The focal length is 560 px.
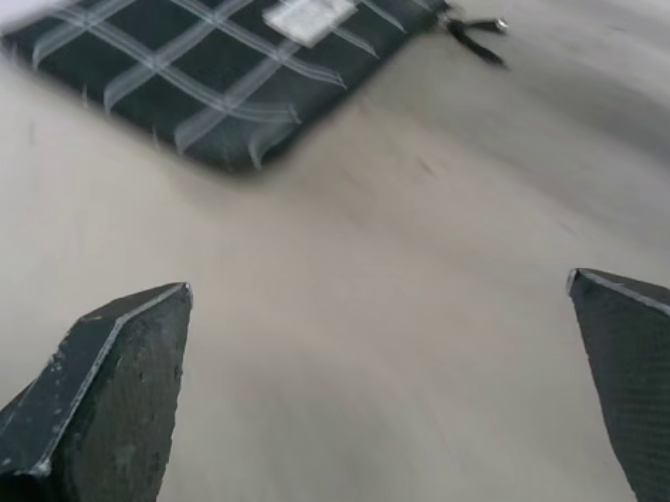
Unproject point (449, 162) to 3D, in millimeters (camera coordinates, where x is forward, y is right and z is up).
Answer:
(237, 48, 37)

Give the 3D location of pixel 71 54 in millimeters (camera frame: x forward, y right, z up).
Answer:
(207, -97, 73)

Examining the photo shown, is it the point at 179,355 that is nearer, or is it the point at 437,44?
the point at 179,355

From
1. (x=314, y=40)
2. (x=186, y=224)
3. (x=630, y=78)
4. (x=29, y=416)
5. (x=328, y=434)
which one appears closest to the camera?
(x=29, y=416)

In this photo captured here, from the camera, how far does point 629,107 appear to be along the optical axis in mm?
315

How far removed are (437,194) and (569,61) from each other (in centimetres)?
17.5

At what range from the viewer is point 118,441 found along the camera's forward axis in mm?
67

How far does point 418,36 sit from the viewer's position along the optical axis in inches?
11.90

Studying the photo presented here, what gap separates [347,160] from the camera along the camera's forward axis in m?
0.220

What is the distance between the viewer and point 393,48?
274 mm

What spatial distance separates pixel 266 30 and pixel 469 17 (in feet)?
0.479

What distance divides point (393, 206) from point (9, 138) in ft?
0.432

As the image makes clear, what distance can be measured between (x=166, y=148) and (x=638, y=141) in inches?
9.37

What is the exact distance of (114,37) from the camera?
219mm

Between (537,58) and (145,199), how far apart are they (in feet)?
0.811

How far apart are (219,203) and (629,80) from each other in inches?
10.91

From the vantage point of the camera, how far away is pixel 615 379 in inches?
3.36

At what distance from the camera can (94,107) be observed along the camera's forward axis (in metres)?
0.200

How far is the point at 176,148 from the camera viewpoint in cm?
19.3

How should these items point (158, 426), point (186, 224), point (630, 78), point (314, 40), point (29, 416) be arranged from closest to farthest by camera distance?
point (29, 416) < point (158, 426) < point (186, 224) < point (314, 40) < point (630, 78)

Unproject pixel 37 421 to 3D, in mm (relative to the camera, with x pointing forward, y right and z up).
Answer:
(59, -32, -18)

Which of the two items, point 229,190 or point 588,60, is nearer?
point 229,190

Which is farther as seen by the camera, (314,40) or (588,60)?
(588,60)
